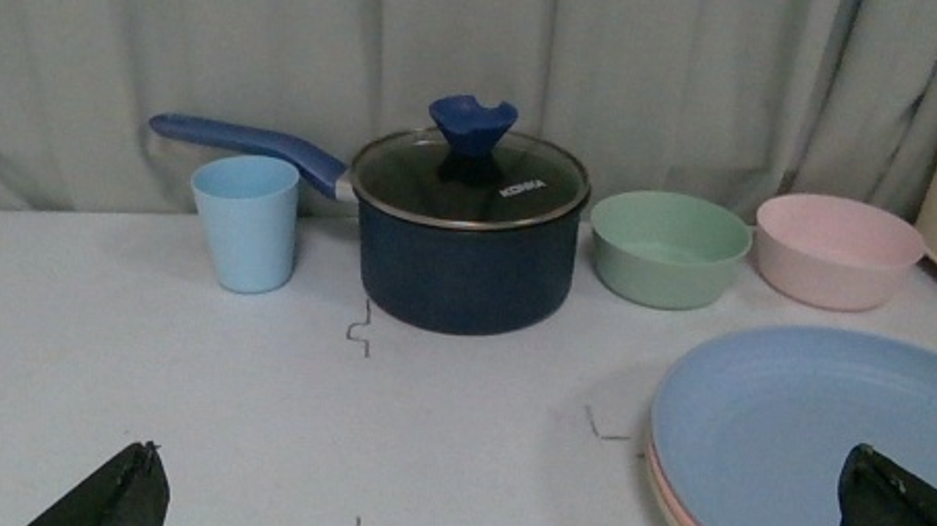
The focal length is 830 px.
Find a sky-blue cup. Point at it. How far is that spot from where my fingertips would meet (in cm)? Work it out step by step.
Where the fingertips would meet: pixel (482, 451), depth ≈ 10.2 cm
Sky-blue cup: pixel (229, 201), depth ≈ 56.0 cm
Forward = object depth − fingertip depth = 56.0 − 10.2 = 45.8 cm
Right of the fingertips ≈ -13.1 cm
Down from the fingertips ≈ -7.2 cm
Straight-line distance = √(forward² + right² + down²) = √(45.8² + (-13.1)² + (-7.2)²) = 48.2 cm
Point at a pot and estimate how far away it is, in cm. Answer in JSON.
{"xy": [421, 197], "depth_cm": 54.6}
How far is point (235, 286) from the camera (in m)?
0.613
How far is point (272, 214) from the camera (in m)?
0.579
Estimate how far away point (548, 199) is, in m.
0.545
